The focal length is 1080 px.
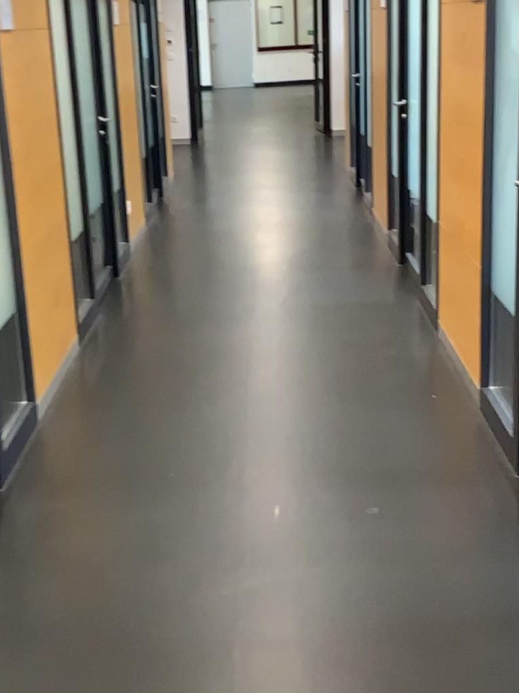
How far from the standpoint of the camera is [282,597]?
9.93 feet

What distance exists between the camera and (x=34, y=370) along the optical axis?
451 centimetres

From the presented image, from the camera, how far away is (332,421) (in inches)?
168

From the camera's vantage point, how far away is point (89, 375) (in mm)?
4843

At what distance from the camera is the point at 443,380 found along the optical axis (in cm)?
461

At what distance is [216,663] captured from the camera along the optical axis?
2732mm

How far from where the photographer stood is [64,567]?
3223mm

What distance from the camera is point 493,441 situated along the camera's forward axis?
12.9 feet

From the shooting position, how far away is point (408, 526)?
340cm
